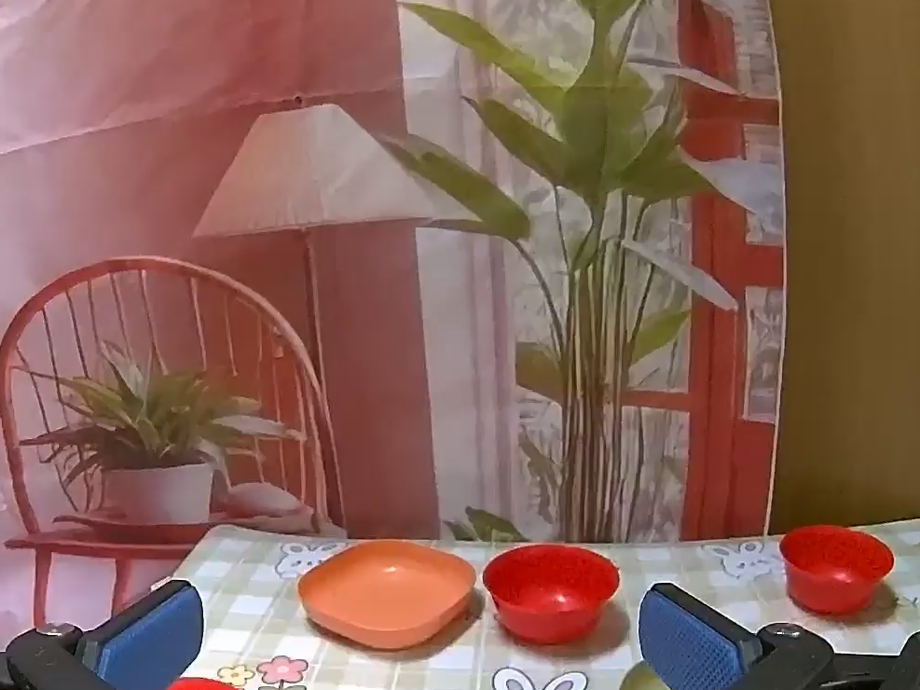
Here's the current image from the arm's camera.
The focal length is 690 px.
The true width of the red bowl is 0.110 m.
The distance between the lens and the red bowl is 0.607 m.
